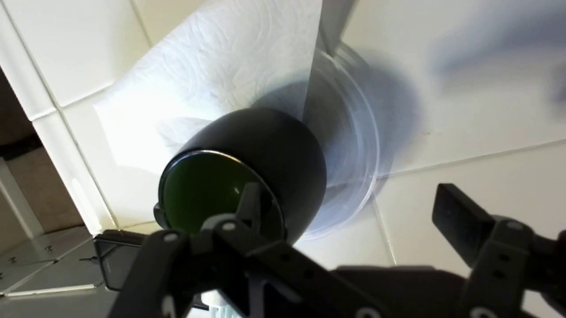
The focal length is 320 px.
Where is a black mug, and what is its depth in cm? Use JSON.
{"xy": [256, 147], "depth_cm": 18.9}
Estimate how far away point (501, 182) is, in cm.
23.9
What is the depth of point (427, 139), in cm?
24.6
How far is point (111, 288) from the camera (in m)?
0.416
